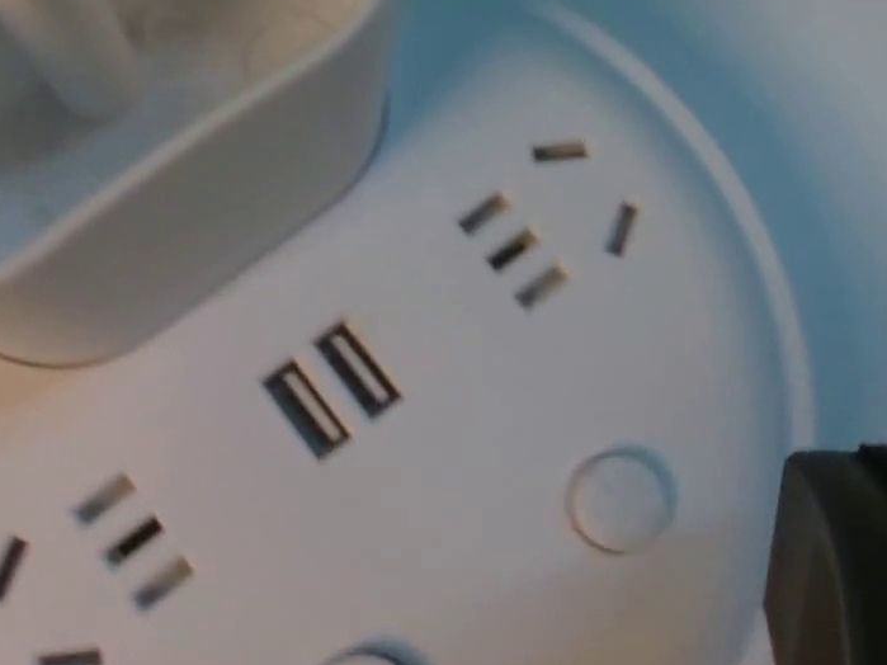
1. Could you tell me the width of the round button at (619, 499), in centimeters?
approx. 1.3 centimeters
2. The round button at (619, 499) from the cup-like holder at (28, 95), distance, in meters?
approx. 0.090 meters
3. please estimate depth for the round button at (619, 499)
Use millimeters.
approx. 139 millimeters
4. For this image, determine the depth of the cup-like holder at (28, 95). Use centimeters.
approx. 14.6 centimeters
